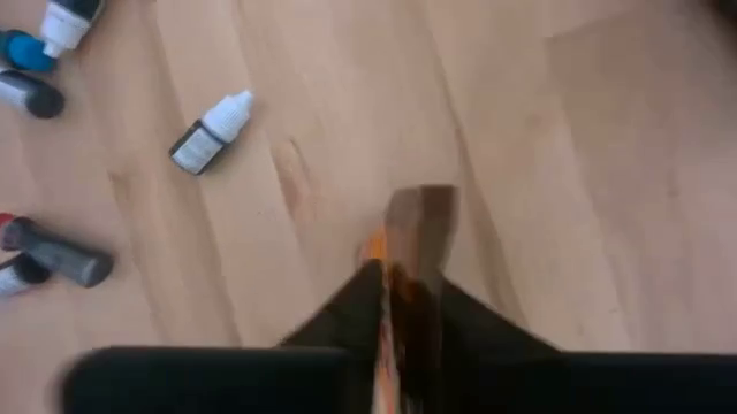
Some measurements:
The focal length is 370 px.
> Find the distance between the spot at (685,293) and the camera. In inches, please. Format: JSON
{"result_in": 6.6}
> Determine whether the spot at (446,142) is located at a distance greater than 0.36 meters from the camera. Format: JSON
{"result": false}
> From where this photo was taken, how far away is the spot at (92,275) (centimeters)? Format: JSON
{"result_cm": 19.7}
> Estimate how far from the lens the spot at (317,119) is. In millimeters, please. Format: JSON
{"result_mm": 186}
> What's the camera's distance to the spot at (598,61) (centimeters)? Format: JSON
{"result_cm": 16.8}
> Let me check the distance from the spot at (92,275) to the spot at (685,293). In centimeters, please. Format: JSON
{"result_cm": 29.1}
